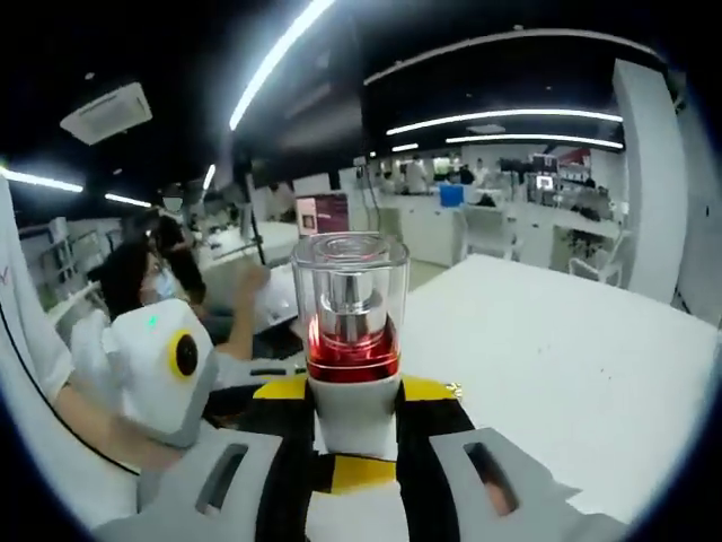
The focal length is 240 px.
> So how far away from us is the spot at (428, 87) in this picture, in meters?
2.931 meters
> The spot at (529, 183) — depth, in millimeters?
3736 millimeters
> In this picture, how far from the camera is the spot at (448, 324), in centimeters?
63.0 centimeters
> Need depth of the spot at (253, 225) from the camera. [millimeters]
1445 millimeters
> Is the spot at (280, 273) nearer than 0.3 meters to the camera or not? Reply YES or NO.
NO
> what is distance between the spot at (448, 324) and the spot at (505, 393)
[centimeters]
28.2 centimeters
